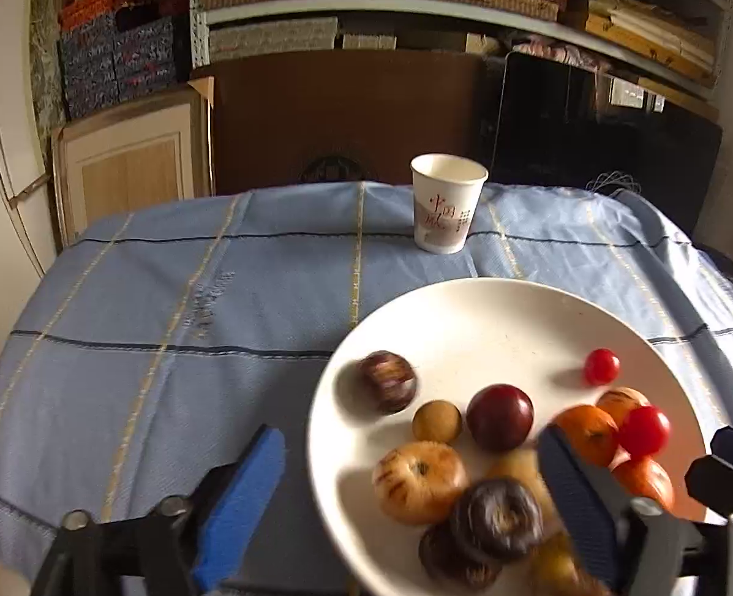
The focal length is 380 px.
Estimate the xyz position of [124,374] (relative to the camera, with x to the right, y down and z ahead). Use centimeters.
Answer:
(-19.5, 5.5, 25.1)

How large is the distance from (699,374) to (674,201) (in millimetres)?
1277

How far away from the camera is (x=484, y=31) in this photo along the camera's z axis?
3.176 ft

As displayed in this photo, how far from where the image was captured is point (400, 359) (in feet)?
0.732

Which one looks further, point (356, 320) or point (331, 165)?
point (331, 165)

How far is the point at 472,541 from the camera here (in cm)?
12.7

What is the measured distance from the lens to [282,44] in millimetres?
945

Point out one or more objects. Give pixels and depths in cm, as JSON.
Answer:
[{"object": "paper cup", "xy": [449, 212], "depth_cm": 33.7}, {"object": "dark wrinkled fruit", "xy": [387, 380], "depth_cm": 21.1}, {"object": "white bowl", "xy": [476, 309], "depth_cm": 27.6}, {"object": "blue checked cloth", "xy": [170, 309], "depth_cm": 30.8}]

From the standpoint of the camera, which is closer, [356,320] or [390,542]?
[390,542]

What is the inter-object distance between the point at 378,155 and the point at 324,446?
107.8 cm

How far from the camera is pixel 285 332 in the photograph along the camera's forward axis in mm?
287

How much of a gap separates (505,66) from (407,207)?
2.609 ft

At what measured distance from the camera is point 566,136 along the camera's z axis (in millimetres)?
986

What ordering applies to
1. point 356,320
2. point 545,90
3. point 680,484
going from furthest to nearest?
point 545,90 > point 356,320 > point 680,484

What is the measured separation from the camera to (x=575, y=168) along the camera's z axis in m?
1.046

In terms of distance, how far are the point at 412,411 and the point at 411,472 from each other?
63 millimetres

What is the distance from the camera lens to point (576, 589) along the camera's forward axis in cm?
10.8

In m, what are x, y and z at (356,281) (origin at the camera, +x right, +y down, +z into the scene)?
(-0.009, -0.015, 0.337)
